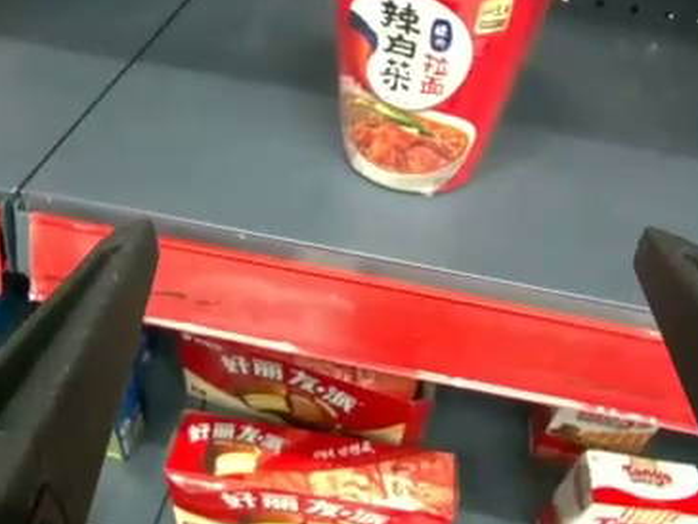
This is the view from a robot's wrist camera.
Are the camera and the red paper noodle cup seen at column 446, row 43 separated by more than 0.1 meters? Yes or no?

yes

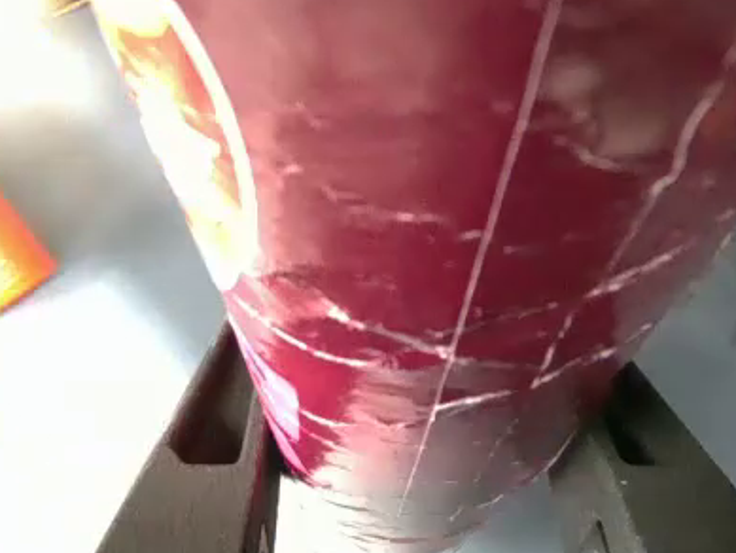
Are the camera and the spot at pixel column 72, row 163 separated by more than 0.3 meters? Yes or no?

yes

